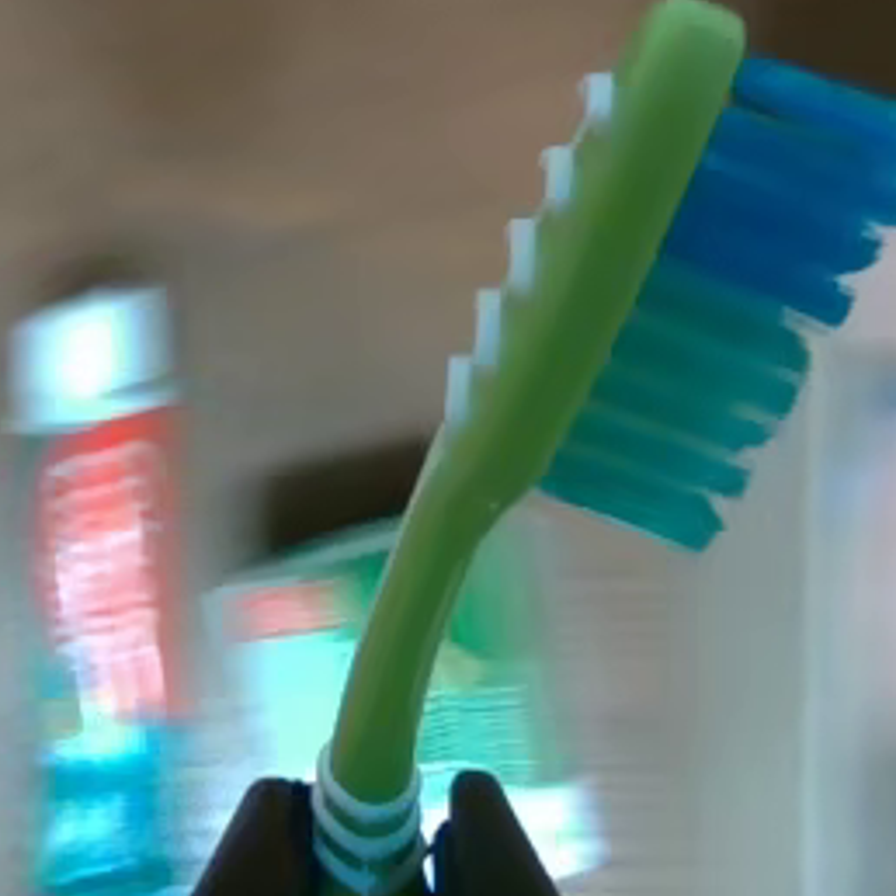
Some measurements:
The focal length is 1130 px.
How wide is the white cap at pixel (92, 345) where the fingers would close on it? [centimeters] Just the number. 3.4
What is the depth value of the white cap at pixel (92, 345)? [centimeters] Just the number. 23.2
